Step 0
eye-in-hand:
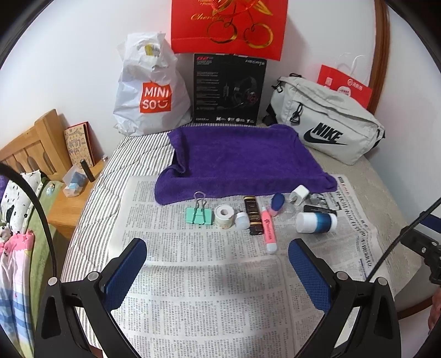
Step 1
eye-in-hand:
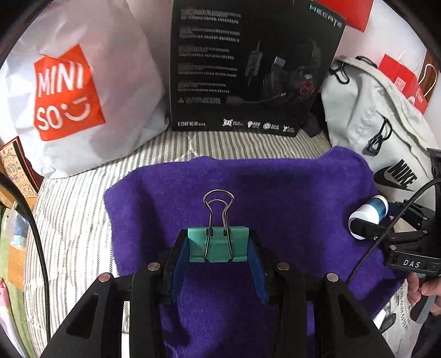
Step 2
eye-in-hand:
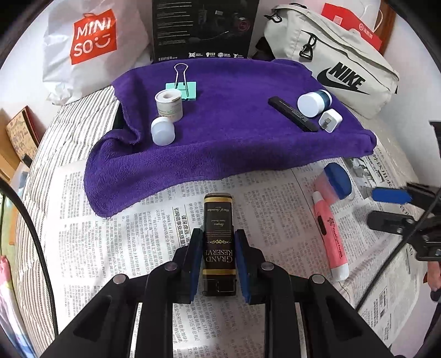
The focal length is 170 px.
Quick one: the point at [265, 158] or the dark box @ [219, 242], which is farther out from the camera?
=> The point at [265, 158].
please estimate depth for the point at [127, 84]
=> 168 mm.
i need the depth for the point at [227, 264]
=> 109 mm.
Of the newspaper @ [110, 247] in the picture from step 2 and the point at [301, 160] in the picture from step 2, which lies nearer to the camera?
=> The newspaper @ [110, 247] in the picture from step 2.
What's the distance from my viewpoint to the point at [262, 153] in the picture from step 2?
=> 138 mm.
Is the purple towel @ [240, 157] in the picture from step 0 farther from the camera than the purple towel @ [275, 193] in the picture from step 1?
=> Yep.
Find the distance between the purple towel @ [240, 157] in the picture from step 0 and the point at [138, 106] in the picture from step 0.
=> 307 mm.
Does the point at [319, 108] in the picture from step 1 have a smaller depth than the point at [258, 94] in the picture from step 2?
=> Nope.
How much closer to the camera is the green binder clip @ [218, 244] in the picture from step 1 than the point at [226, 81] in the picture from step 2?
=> 128 mm.
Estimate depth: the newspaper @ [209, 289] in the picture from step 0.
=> 199 mm.
